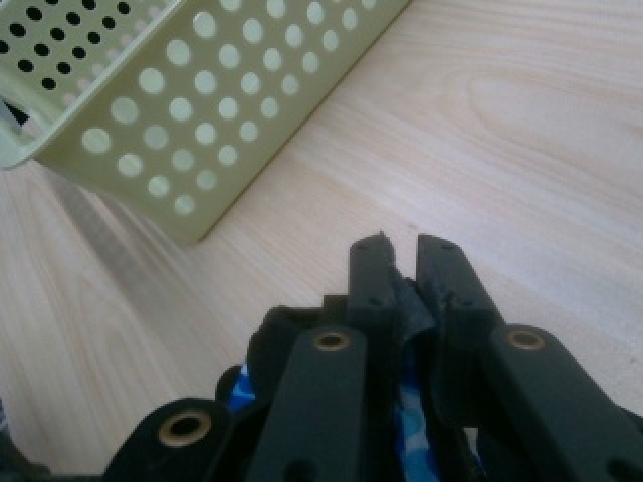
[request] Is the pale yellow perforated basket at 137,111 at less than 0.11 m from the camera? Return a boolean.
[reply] False
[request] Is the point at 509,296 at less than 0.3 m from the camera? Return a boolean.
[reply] True
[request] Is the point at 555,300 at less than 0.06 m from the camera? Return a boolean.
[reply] False
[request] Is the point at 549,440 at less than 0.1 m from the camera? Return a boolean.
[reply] True
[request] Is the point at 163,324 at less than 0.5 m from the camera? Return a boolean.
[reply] True
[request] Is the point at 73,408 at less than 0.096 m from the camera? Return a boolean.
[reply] False
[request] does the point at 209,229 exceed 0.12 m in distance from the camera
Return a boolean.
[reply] True
